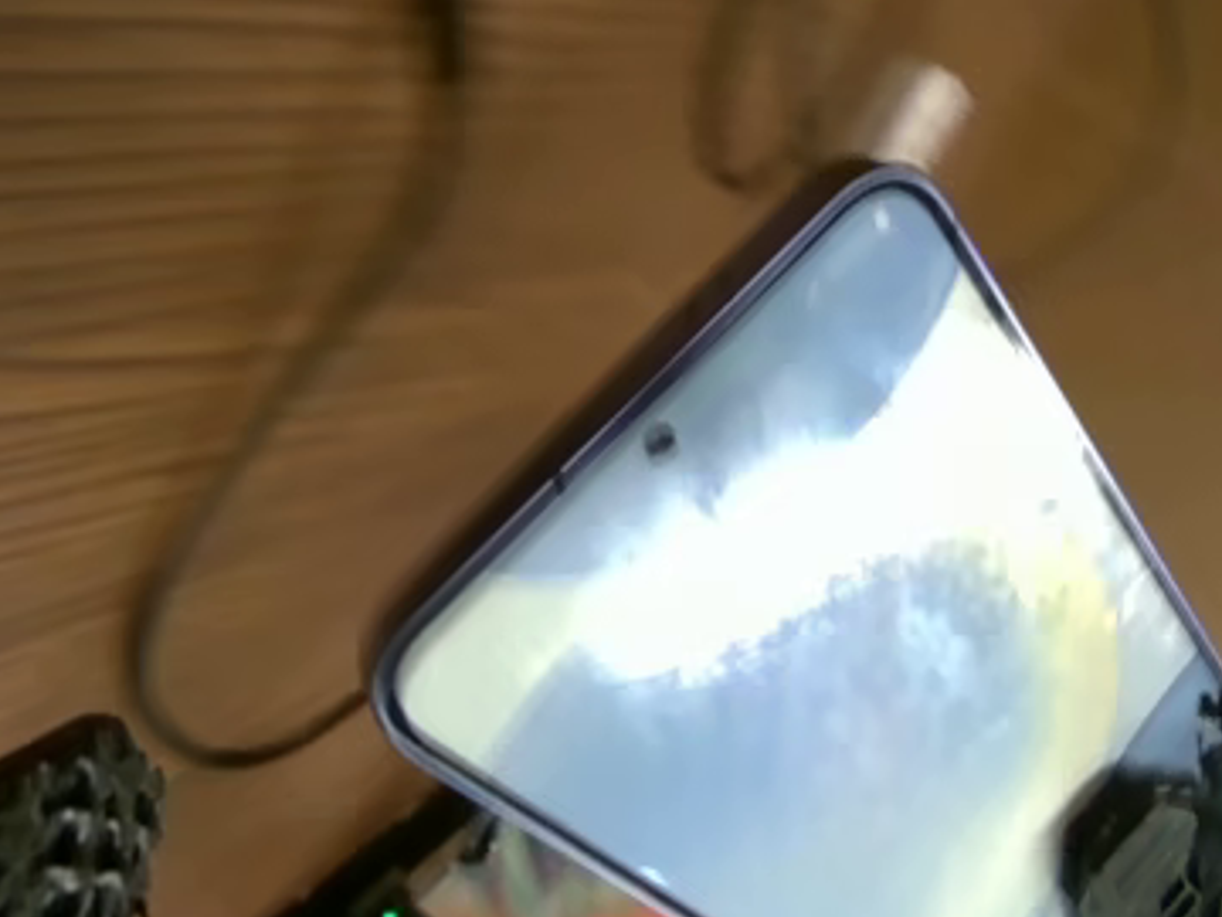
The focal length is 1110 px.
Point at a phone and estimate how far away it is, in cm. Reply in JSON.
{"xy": [792, 643], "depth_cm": 12.2}
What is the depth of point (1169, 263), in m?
0.89
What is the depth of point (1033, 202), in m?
0.93
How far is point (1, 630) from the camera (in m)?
0.23
